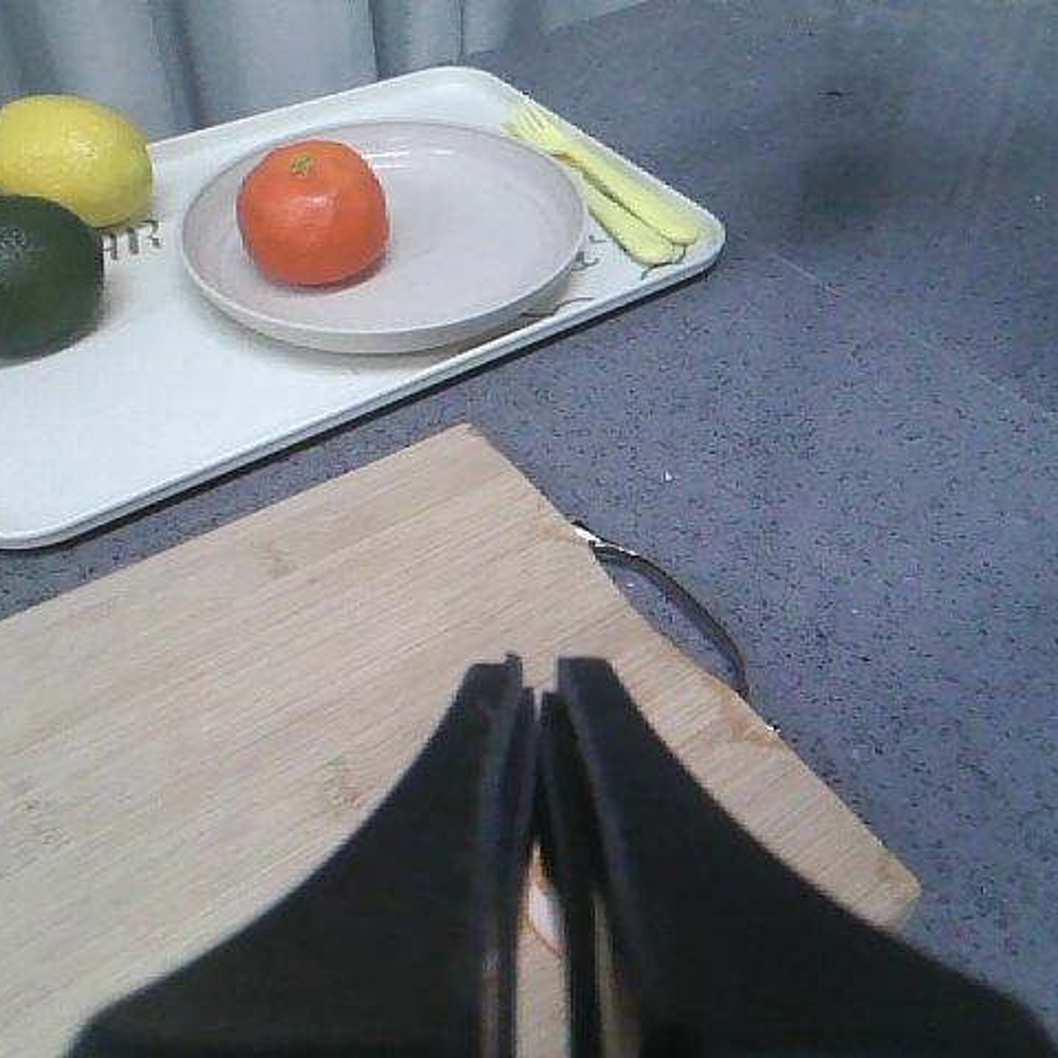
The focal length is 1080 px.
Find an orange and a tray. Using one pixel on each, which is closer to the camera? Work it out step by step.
Orange: at (311, 210), depth ≈ 48.8 cm
Tray: at (42, 450), depth ≈ 44.3 cm
Comparison: 44.3 < 48.8
Answer: tray
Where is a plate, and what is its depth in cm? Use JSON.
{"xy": [483, 208], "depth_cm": 58.6}
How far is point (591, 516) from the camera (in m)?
0.42
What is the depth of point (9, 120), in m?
0.52
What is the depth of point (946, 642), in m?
0.38
